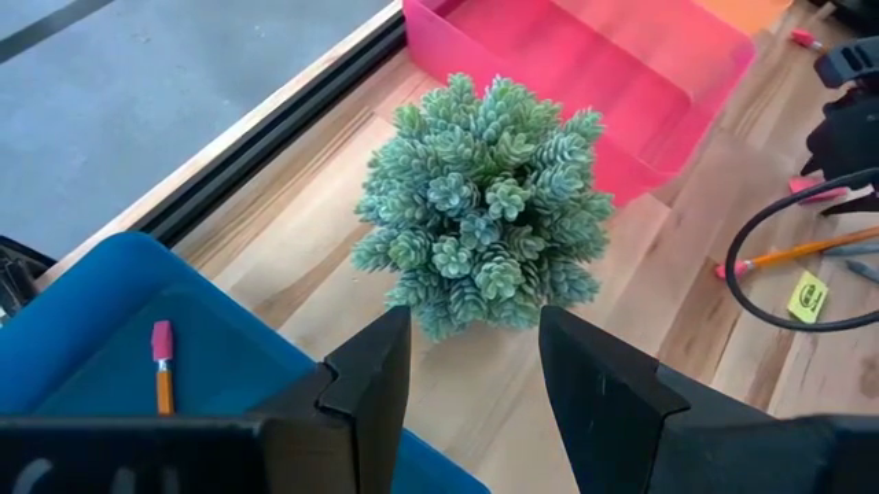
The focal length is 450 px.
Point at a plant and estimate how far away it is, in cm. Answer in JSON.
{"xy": [482, 206], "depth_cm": 20.6}
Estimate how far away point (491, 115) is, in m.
0.219
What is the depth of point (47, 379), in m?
0.253
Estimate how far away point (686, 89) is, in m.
0.432
